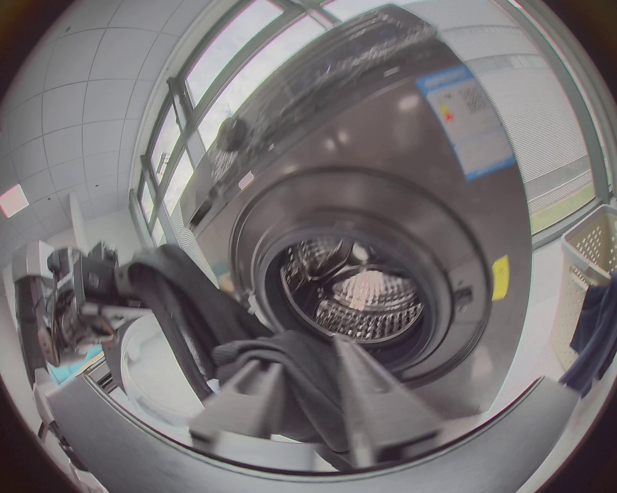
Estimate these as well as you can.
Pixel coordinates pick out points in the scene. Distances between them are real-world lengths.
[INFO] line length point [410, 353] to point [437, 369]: 2.9 inches
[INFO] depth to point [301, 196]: 8.5 inches
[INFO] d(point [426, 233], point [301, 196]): 6.2 inches
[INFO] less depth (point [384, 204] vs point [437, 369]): Point [384, 204]
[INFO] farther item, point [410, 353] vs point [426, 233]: Point [410, 353]
